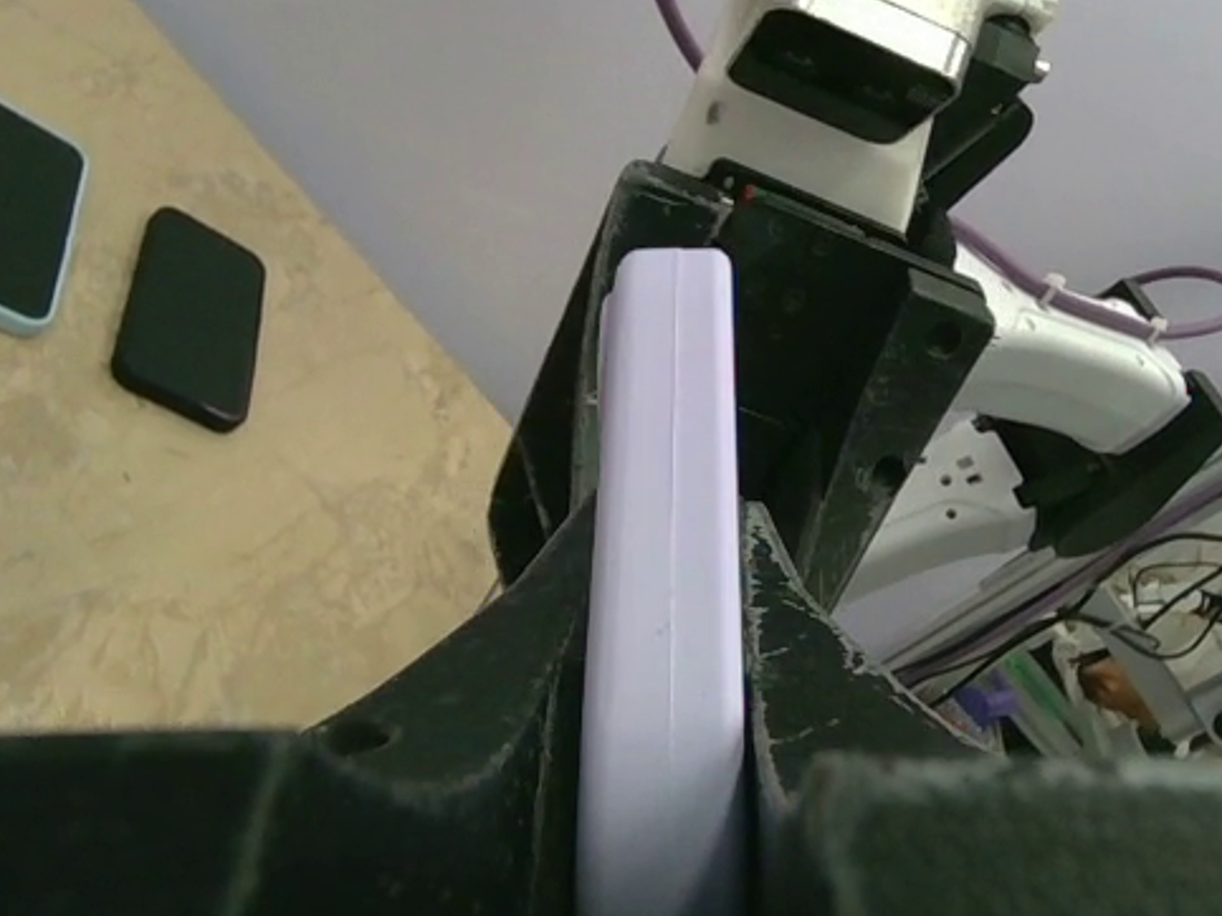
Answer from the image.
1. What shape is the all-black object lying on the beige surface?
It is a flat rectangle with rounded corners.
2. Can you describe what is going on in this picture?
A dark, worn gripper is holding a pale lavender object with rounded edges. To the left is a beige, marbled surface with two flat, dark-faced objects on it, one of them with a light blue edge. White robot arm parts, purple cables and some clutter can be seen on the right.
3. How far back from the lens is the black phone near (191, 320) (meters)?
~0.613 m.
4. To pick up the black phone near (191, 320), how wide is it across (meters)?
~0.078 m.
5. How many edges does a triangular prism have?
A triangular prism has nine edges.
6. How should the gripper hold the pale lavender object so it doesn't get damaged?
Hold it by its two flat sides with a gentle, even grip, and avoid squeezing harder than needed.
